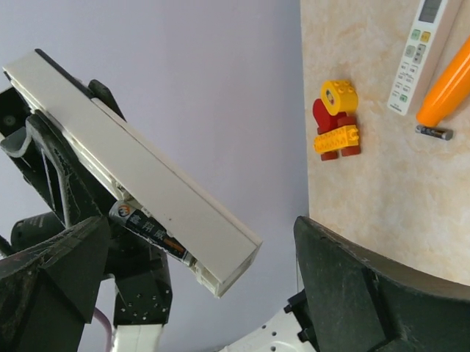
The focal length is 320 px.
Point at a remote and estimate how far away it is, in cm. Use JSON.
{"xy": [424, 58], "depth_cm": 34.9}
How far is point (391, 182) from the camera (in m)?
0.444
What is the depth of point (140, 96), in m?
0.657
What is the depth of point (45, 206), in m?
0.645
